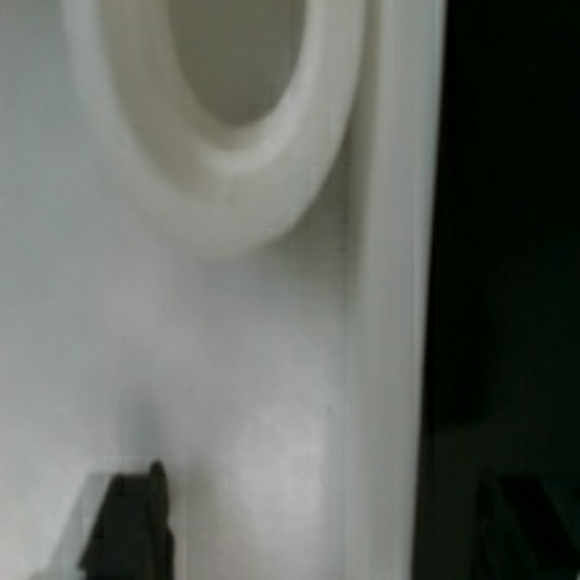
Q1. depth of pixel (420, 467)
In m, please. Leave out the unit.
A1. 0.097

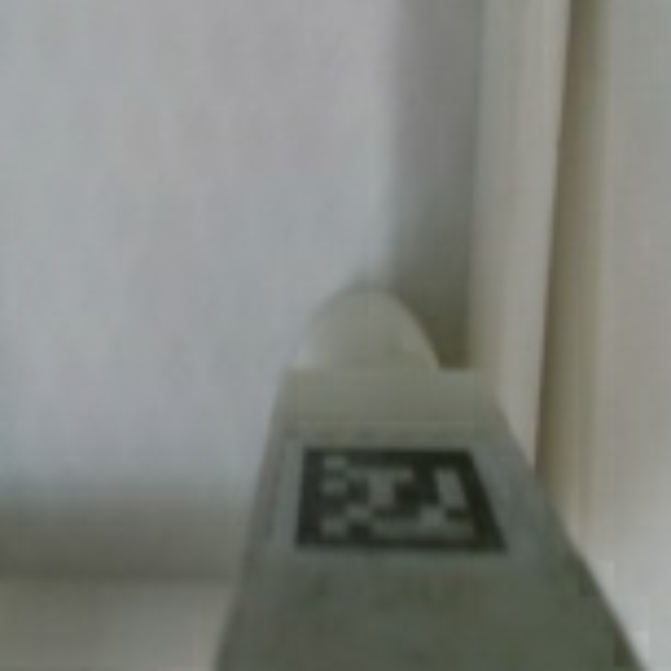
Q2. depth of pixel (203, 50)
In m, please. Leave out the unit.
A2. 0.130

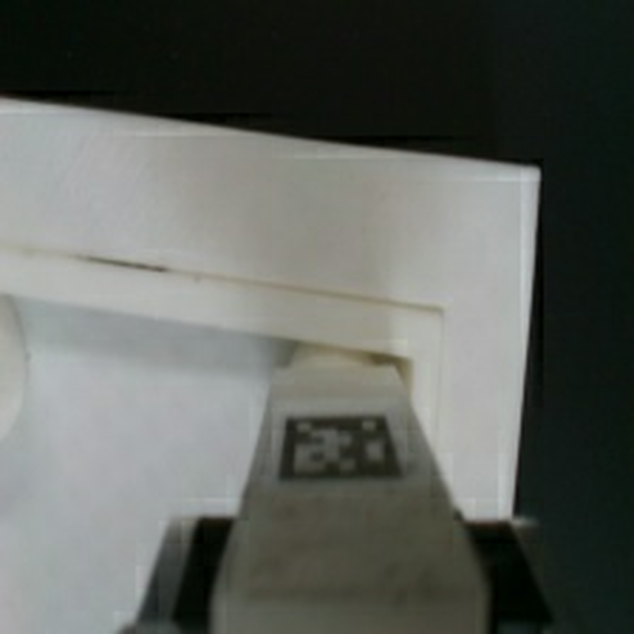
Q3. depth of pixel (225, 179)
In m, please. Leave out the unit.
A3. 0.109

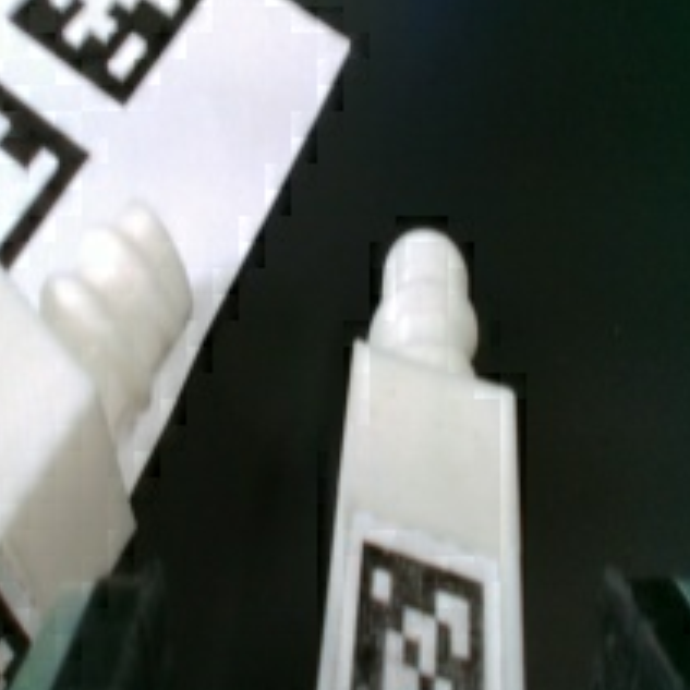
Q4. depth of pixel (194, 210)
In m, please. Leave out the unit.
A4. 0.143

